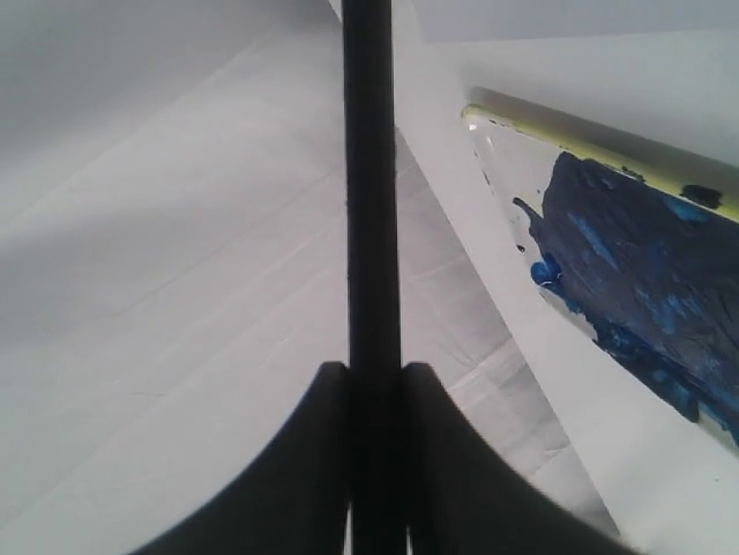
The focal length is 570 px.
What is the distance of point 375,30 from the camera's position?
0.340ft

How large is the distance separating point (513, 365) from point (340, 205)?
1.257 feet

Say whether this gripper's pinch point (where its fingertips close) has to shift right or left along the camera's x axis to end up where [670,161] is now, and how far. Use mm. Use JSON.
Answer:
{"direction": "right", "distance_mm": 116}

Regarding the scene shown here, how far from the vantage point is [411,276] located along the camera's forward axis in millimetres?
763

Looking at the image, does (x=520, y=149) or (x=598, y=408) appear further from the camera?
(x=598, y=408)

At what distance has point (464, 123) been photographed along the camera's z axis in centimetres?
37.0

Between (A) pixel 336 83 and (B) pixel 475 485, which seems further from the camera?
(A) pixel 336 83

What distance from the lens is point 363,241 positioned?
102mm

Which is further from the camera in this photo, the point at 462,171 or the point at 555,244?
the point at 462,171

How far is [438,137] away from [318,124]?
0.643ft

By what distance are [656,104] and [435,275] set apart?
0.567 m

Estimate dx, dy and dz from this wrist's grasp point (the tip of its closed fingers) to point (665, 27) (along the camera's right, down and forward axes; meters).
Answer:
(0.094, -0.104, 0.066)

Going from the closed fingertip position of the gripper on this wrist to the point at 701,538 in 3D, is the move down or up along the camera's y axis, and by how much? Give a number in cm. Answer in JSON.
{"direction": "down", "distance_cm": 23.6}

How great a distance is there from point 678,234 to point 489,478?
8.24 inches

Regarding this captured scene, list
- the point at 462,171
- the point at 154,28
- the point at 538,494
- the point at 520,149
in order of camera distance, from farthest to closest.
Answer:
the point at 154,28 > the point at 462,171 > the point at 520,149 > the point at 538,494

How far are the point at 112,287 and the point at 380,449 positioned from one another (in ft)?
2.123

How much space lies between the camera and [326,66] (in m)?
0.624

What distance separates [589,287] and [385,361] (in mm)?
313

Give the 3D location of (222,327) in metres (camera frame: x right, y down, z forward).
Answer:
(-0.186, 0.096, 0.722)

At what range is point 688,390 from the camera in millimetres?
339

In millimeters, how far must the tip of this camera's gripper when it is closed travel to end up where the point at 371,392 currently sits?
20

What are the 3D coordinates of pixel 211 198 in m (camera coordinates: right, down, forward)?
(-0.182, -0.062, 0.660)

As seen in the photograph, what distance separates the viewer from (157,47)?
0.570 metres

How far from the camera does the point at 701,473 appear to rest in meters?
0.419

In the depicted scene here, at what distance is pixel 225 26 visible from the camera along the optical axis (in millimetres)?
575

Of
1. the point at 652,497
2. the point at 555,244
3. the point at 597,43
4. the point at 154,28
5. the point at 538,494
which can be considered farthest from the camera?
the point at 652,497

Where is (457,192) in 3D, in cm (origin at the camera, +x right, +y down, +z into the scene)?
(8.8, -5.8, 56.0)
